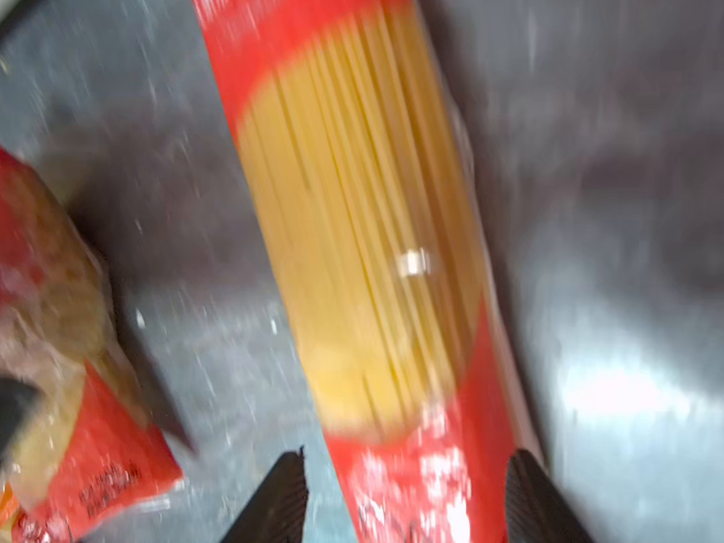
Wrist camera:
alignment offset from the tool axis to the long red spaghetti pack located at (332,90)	17mm to the left and 62mm up
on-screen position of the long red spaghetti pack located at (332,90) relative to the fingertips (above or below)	above
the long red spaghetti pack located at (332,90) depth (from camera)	128mm
